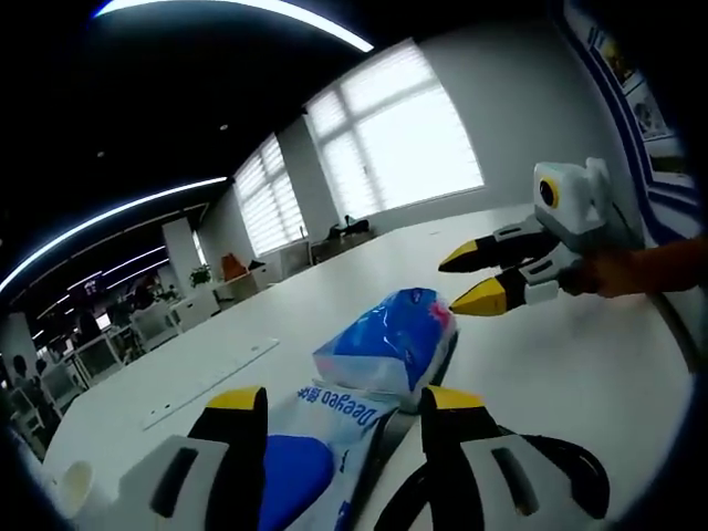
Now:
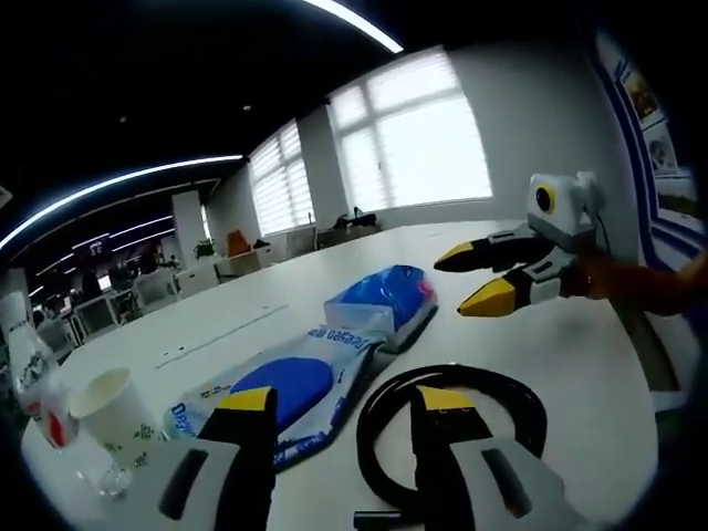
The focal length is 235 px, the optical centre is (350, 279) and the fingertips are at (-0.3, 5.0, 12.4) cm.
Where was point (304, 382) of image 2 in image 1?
[297, 470]
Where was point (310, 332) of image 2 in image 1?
[300, 392]
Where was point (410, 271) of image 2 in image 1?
[420, 294]
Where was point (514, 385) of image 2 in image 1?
[564, 447]
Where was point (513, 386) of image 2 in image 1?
[562, 448]
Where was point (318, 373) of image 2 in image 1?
[313, 457]
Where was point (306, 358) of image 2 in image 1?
[298, 437]
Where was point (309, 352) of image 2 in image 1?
[300, 425]
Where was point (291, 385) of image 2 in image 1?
[281, 476]
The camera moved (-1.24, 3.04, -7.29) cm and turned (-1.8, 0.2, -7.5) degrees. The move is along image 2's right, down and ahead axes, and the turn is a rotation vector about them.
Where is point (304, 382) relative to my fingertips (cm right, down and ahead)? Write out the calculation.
Same point in image 1: (297, 470)
Lens distortion: too large to triangulate
Depth by eye ~ 19.6 cm
Right of the camera ~ -4.1 cm
Down from the camera ~ 9.3 cm
From the fingertips = (right, down, depth) - fingertips = (-4.1, 9.3, 19.6) - (-0.3, 5.0, 12.4) = (-3.8, 4.3, 7.2) cm
Would the fingertips close on that exact spot? no
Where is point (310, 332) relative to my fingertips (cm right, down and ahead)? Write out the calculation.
Same point in image 1: (300, 392)
Lens distortion: too large to triangulate
Depth by eye ~ 28.1 cm
Right of the camera ~ -4.9 cm
Down from the camera ~ 6.5 cm
From the fingertips = (right, down, depth) - fingertips = (-4.9, 6.5, 28.1) - (-0.3, 5.0, 12.4) = (-4.6, 1.5, 15.7) cm
Would the fingertips close on that exact spot? no
